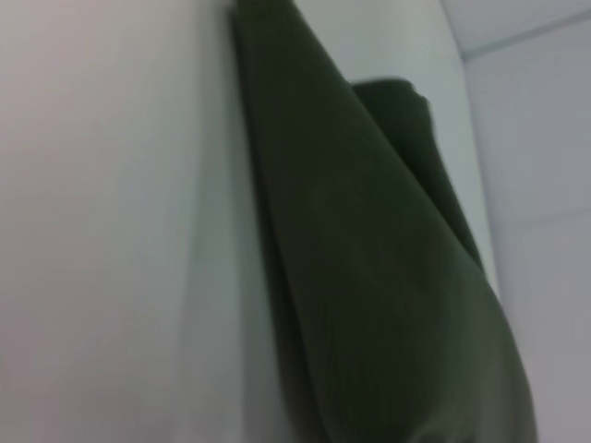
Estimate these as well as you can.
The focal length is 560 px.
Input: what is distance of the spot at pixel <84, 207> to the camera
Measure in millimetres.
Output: 147mm
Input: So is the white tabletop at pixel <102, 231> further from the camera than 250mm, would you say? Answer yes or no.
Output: No
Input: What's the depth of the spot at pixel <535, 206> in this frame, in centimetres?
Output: 90cm
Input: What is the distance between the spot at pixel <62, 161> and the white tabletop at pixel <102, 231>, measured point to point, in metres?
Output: 0.02m
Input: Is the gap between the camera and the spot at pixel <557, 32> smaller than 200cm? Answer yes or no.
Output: Yes
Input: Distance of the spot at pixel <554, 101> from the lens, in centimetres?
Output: 96cm
